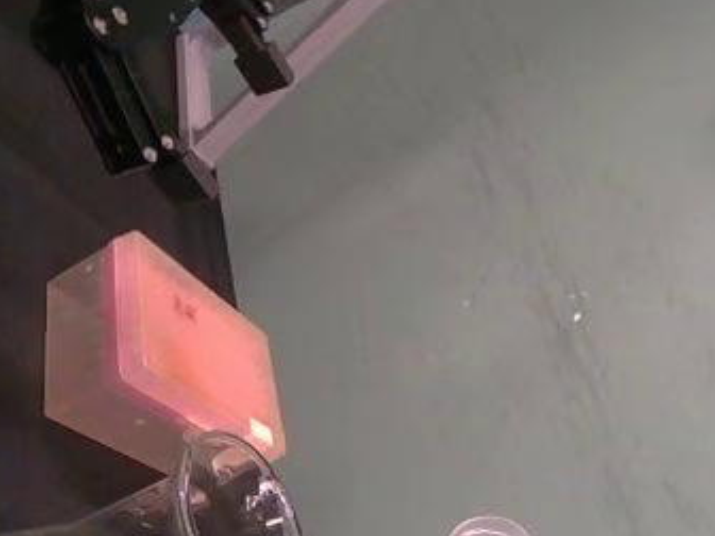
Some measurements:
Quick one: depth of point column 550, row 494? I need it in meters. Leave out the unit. 0.783
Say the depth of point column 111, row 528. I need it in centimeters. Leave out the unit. 18.4
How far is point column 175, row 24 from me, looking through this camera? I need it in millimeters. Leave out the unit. 306
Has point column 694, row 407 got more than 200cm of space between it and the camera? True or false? False
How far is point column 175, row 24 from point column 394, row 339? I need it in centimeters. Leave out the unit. 67.3
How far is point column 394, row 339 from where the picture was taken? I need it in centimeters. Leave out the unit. 94.9
